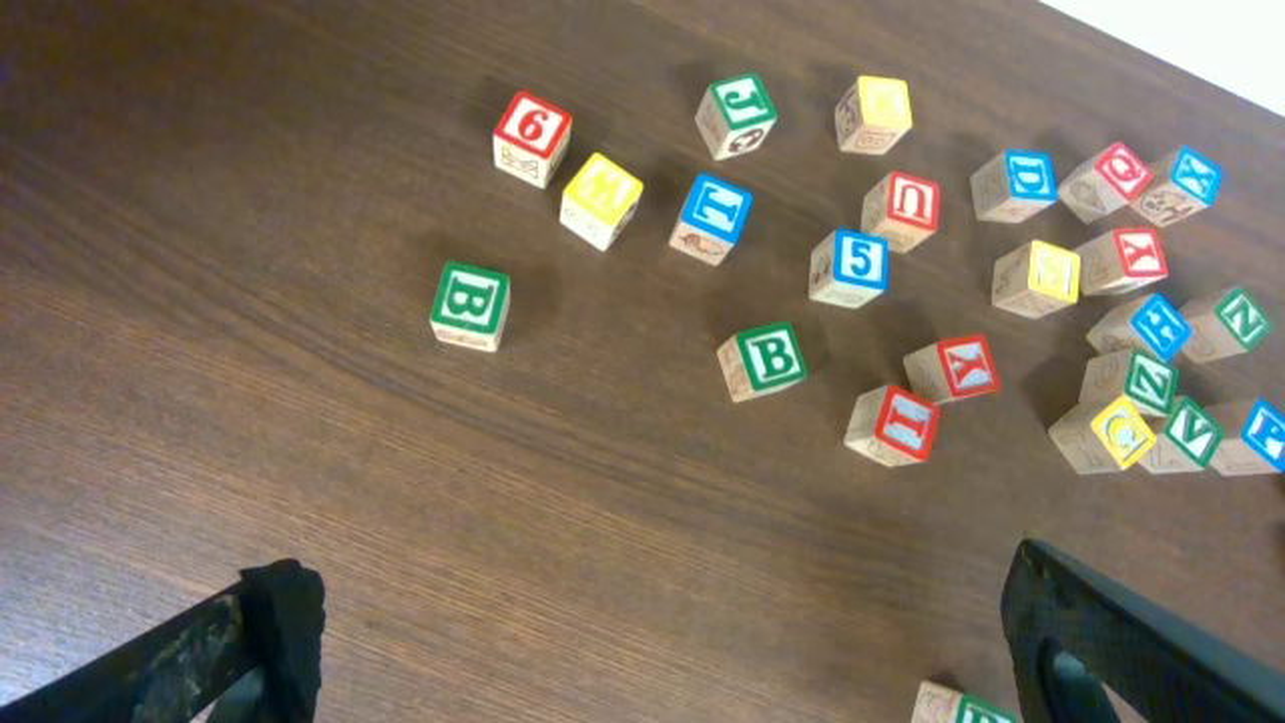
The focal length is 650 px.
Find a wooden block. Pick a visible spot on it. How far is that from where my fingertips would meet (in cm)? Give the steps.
Where the fingertips would meet: at (636, 594), depth: about 9.5 cm
Wooden block: at (470, 304), depth: about 29.7 cm
Ahead = object depth - fingertip depth = 29.7 - 9.5 = 20.2 cm
Right of the fingertips: about -7.8 cm
Down from the fingertips: about -6.1 cm
Distance = sqrt(ahead^2 + right^2 + down^2) = sqrt(20.2^2 + (-7.8)^2 + (-6.1)^2) = 22.5 cm
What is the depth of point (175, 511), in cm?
28.3
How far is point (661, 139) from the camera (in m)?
0.372
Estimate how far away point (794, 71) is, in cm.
40.1
